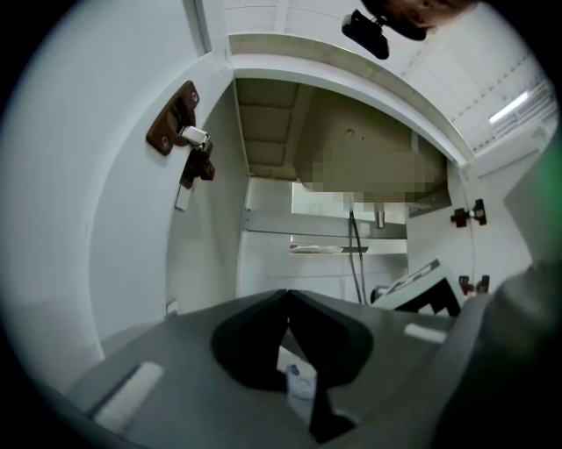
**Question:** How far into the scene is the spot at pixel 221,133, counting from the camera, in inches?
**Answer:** 7.4

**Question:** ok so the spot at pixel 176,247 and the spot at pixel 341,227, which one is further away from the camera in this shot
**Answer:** spot at pixel 341,227

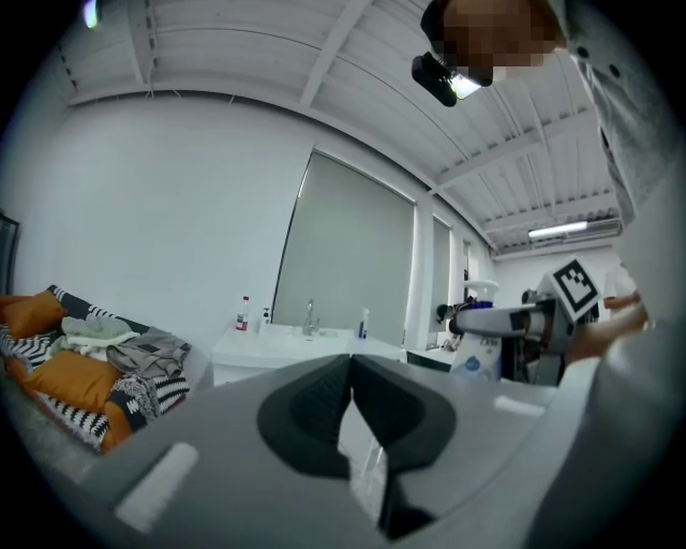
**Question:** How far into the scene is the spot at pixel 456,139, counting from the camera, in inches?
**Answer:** 51.0

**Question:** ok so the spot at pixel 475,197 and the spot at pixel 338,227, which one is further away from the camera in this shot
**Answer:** spot at pixel 475,197

